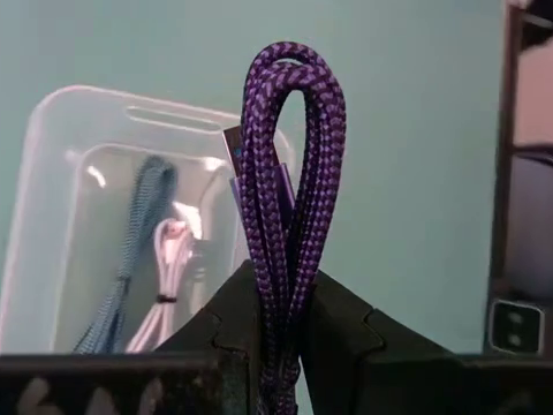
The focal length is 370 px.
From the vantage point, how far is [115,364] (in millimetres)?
33

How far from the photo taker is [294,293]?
8.2 cm

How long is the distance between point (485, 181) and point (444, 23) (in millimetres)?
151

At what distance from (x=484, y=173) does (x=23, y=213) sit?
38.2cm

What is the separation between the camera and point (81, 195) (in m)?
0.24

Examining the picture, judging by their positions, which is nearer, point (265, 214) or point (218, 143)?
point (265, 214)

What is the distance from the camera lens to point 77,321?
0.796 ft

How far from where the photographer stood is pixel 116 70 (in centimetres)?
25.1

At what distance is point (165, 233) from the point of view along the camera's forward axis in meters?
0.25

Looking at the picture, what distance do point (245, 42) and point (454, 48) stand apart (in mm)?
201

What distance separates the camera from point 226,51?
0.930 feet

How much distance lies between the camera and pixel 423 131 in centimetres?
34.2

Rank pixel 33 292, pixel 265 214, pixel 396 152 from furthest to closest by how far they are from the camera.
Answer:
pixel 396 152 → pixel 33 292 → pixel 265 214

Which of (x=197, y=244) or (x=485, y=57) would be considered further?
(x=485, y=57)

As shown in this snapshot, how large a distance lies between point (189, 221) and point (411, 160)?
7.91 inches

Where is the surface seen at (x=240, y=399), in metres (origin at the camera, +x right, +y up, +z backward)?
(-0.005, -0.025, -0.048)

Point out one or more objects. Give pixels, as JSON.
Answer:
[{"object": "blue braided cable", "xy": [131, 254]}, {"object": "clear tray", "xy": [45, 138]}, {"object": "white cable", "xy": [169, 270]}]

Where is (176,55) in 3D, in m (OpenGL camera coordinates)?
(-0.073, 0.111, -0.268)
